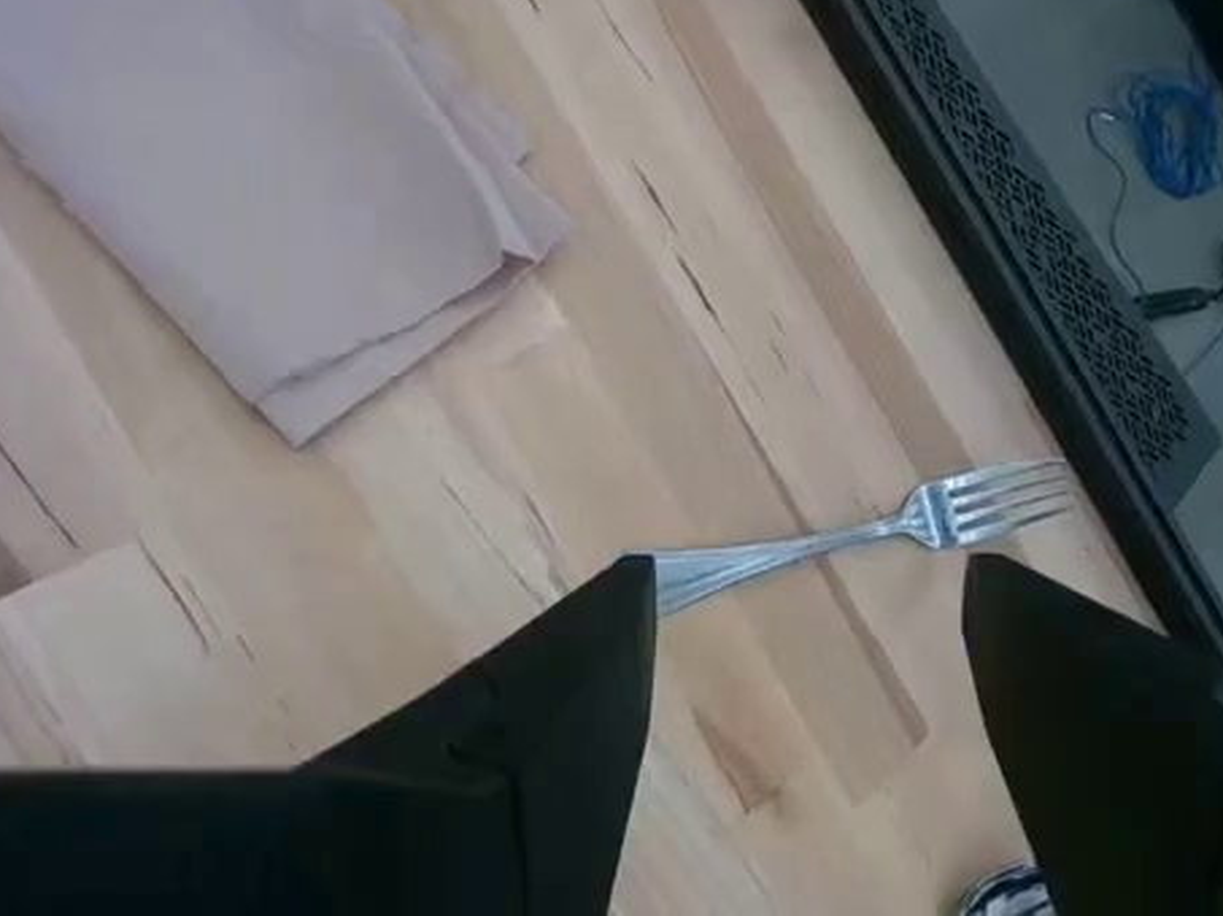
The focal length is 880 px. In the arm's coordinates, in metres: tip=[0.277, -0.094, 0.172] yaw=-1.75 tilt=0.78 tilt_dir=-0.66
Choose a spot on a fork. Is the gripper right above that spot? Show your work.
Fork: at (862, 539)
Going straight down, the gripper lands at: (513, 660)
Offset right in the image: about 0.130 m
Offset up in the image: about 0.049 m
Image right, in the arm's axes = (cos(yaw), sin(yaw)) = (cos(-1.75), sin(-1.75)) = (-0.178, -0.984)
Image up, in the arm's axes = (-sin(yaw), cos(yaw)) = (0.984, -0.178)
Move = offset right * image right + offset up * image up = 0.130 * (-0.178, -0.984) + 0.049 * (0.984, -0.178) = (0.025, -0.137) m
Goal = tip + move = (0.277, -0.094) + (0.025, -0.137) = (0.302, -0.231) m
Distance to move = sqrt(0.025^2 + (-0.137)^2) = 0.139 m
Lined up (within 0.02 m)? 0.139 >= 0.02, so no
